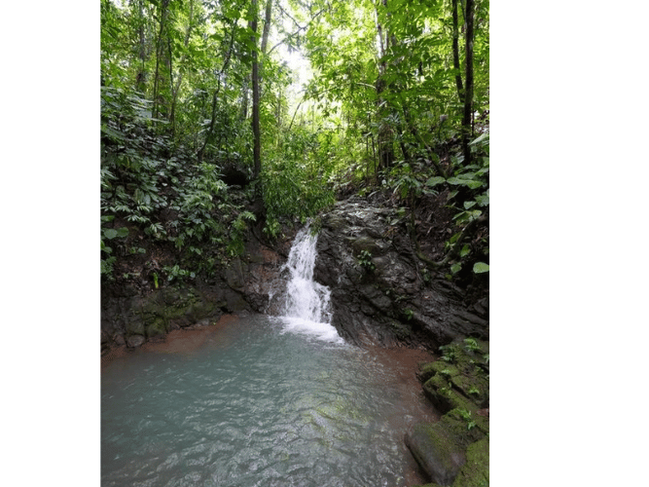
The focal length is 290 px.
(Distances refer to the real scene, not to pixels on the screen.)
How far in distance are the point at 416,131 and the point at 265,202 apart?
12.1ft

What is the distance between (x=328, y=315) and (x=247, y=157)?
14.2ft

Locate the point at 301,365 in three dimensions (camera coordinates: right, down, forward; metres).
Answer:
(-0.35, 1.79, 4.26)

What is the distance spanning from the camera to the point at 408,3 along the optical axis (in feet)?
11.3

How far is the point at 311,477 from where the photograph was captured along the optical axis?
8.06 ft

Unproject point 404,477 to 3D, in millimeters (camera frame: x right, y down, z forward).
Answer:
(665, 1975, 2545)

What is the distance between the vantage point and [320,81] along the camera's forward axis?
6160mm

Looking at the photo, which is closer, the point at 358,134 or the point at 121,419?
the point at 121,419

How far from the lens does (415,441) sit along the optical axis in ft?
9.00

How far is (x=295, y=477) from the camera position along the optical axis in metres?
2.44

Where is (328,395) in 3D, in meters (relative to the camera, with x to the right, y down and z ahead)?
(0.04, 1.86, 3.58)

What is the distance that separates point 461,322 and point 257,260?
428 cm

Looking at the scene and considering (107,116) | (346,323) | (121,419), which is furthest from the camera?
(346,323)

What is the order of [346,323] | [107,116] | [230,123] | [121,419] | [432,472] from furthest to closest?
1. [230,123]
2. [346,323]
3. [107,116]
4. [121,419]
5. [432,472]

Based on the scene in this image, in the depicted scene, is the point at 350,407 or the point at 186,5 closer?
the point at 350,407

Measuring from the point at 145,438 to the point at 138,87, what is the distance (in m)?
6.29

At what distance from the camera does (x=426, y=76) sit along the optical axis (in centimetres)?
417

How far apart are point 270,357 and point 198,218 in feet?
10.2

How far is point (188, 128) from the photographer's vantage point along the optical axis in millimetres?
6606

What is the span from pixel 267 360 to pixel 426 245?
3.37 m

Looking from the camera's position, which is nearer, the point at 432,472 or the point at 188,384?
the point at 432,472

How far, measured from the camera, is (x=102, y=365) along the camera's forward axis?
3794 mm

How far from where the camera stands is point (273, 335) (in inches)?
206
